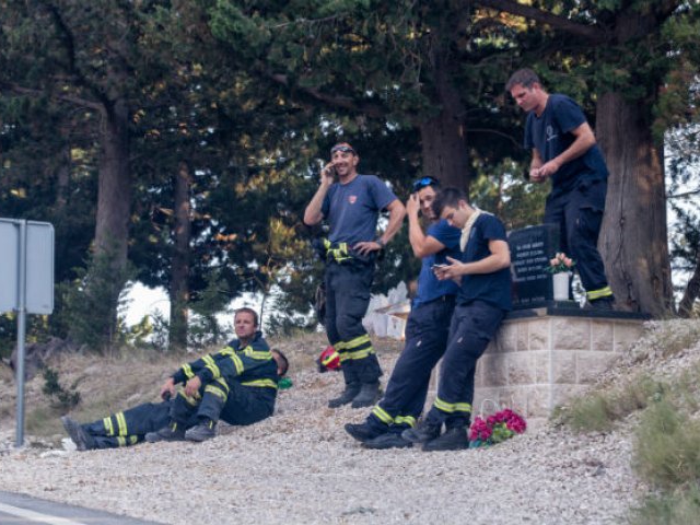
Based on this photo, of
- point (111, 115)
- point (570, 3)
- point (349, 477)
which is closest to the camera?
point (349, 477)

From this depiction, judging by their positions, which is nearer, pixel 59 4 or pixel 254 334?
pixel 254 334

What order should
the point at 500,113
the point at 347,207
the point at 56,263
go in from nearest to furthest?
1. the point at 347,207
2. the point at 500,113
3. the point at 56,263

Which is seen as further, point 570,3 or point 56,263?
point 56,263

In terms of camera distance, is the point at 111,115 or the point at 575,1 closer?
the point at 575,1

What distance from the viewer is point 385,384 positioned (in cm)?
2169

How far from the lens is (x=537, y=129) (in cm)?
1746

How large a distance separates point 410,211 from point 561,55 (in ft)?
43.1

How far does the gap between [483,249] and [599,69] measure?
10.3 metres

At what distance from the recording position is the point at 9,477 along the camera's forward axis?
1559 centimetres

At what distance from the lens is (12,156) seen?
4540 cm

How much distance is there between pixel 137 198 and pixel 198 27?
27.7 m

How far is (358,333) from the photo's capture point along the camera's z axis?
19243 mm

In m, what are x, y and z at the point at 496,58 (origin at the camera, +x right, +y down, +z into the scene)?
(1.88, -2.62, 29.85)

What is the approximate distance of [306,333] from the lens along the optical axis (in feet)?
104

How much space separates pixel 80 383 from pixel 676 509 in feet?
66.4

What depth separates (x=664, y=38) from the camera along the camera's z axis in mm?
26157

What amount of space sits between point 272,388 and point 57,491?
666 cm

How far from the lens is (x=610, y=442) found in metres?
14.8

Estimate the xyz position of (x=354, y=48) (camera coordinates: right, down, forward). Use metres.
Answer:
(0.06, -2.64, 28.65)

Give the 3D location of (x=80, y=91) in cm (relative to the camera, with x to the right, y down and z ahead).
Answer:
(-500, -318, 4305)

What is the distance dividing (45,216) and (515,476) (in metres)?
39.8

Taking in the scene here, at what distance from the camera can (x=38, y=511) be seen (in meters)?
12.2
